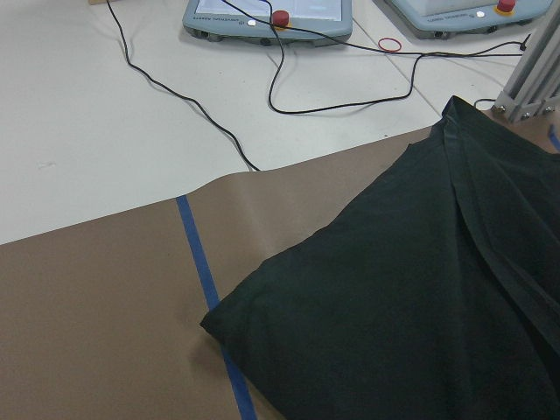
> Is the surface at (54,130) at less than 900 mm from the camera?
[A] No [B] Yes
B
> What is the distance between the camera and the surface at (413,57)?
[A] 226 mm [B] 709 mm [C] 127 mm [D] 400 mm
B
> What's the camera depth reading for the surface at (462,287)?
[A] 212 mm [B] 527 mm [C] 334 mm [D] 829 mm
C
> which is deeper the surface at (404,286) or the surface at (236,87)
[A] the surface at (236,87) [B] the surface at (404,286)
A
